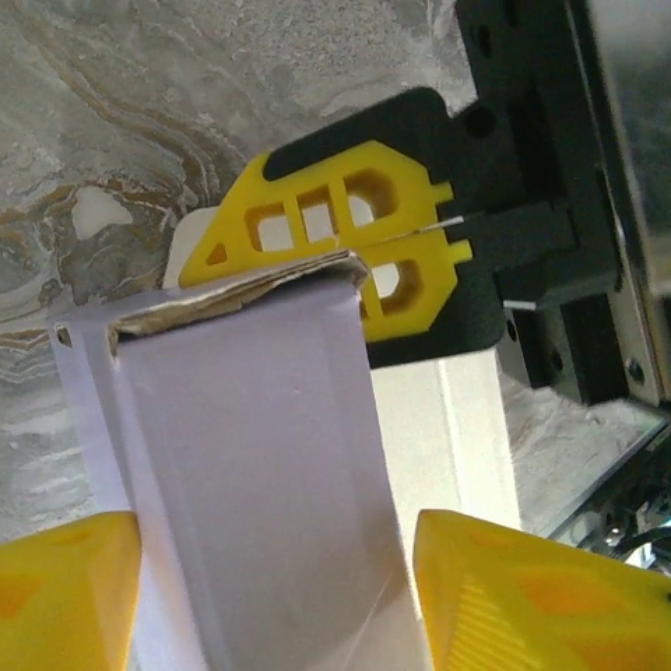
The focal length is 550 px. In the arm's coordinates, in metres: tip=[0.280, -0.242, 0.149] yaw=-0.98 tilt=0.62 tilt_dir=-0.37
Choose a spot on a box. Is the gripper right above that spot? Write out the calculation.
Box: pixel (222, 394)
Where the gripper would land: (275, 542)
Offset right in the image ≈ -0.012 m
Offset up in the image ≈ 0.029 m
Image right, in the arm's axes = (cos(yaw), sin(yaw)) = (cos(-0.98), sin(-0.98)) = (0.557, -0.830)
Image up, in the arm's axes = (-sin(yaw), cos(yaw)) = (0.830, 0.557)
Move = offset right × image right + offset up × image up = -0.012 × (0.557, -0.830) + 0.029 × (0.830, 0.557) = (0.017, 0.026) m
Goal = tip + move = (0.280, -0.242) + (0.017, 0.026) = (0.297, -0.216) m
Length of the move = √(0.017² + 0.026²) = 0.031 m
Lined up (within 0.02 m)? 0.031 ≥ 0.02, so no
